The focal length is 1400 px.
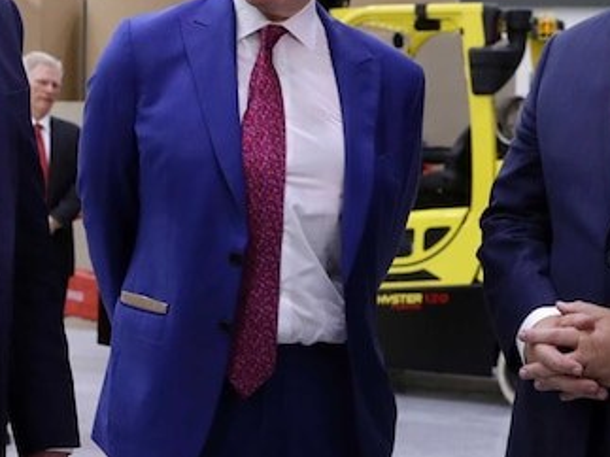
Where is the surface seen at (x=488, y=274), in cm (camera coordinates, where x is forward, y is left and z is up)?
(239, -30, -8)

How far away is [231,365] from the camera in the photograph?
2.27 metres

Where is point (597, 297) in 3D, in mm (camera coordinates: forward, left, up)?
(2201, -444, -103)

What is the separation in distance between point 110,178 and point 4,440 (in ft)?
2.17

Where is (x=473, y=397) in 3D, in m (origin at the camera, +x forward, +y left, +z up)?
(7.62, -0.88, -0.89)

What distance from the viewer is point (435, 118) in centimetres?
916

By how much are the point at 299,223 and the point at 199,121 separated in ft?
0.77

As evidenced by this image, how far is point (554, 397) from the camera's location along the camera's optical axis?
2259 millimetres

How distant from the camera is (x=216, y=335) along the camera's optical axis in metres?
2.24

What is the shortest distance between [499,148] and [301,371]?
17.4ft

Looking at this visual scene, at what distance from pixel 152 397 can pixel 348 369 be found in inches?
12.8

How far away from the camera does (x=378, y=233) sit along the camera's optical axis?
7.61 feet

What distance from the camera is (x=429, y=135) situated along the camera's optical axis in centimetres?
917

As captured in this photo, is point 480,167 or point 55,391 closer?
point 55,391

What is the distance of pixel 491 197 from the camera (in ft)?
8.10

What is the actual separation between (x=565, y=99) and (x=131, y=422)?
0.88 meters

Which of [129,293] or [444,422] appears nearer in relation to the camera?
[129,293]

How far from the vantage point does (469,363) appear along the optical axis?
7.16 m

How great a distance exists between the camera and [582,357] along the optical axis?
211cm

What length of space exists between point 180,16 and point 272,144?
1.00ft
